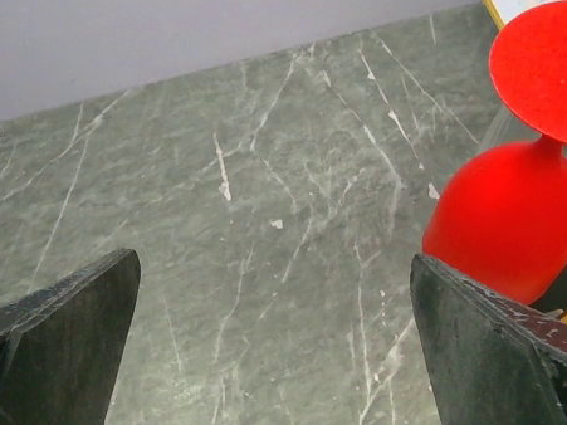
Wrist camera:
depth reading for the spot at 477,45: 667 mm
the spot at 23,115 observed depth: 662 mm
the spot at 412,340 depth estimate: 472 mm
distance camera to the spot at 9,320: 91 mm
